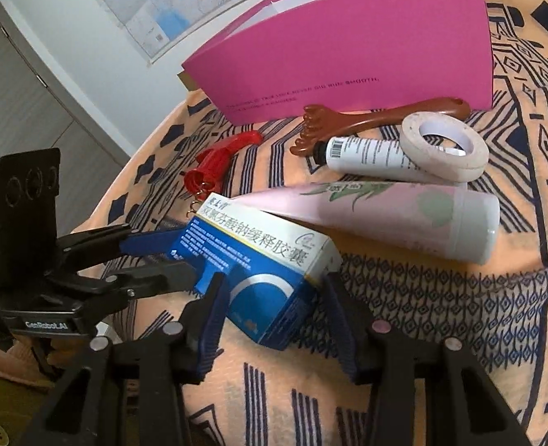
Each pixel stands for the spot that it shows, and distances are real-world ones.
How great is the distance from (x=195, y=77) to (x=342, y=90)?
6.52 inches

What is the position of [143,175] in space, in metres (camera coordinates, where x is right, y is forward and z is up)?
(-0.213, 0.374, 0.076)

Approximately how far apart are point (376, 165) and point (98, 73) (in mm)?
1203

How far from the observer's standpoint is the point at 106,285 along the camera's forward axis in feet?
0.365

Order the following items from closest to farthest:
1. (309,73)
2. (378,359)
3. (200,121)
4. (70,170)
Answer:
(378,359) < (309,73) < (200,121) < (70,170)

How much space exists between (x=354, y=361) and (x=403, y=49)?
0.186m

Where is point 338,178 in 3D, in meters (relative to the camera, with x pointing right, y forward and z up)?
(0.045, 0.171, 0.031)

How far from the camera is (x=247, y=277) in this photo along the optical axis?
0.128 metres

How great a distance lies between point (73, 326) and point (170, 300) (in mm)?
95

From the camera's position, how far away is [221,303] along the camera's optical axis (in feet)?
0.332

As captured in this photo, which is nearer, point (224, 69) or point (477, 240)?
point (477, 240)

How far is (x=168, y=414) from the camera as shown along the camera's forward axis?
4.4 centimetres

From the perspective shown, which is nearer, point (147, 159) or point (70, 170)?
point (147, 159)

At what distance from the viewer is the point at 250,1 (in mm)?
358

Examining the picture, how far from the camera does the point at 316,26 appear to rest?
143 mm

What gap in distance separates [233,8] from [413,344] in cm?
59.1

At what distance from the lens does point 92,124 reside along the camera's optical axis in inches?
42.37

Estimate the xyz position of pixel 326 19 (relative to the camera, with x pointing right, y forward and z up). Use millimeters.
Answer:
(37, 134, 143)

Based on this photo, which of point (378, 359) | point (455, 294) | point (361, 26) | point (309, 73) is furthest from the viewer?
point (309, 73)

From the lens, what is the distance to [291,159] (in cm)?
20.9

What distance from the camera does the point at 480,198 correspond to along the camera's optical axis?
81 millimetres

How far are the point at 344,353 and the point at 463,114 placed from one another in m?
0.173

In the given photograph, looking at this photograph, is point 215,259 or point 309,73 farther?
point 309,73
